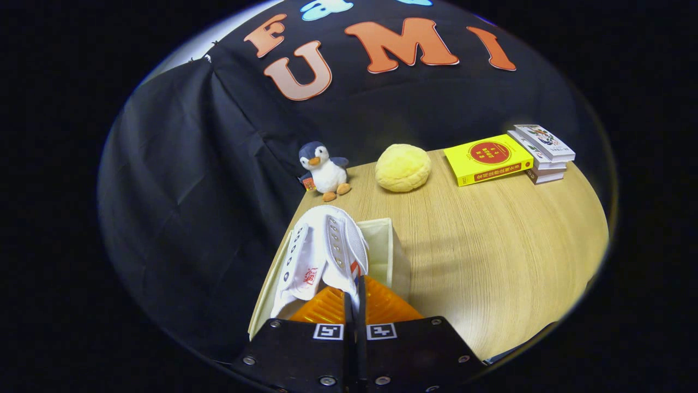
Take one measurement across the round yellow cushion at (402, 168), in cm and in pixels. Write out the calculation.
Real span: about 15.3 cm
Edges: (375, 168), (431, 168)
Span in pixels = 431 - 375 = 56 px
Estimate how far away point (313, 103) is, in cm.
63.8
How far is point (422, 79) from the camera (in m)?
0.451
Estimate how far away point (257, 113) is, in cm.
70.0
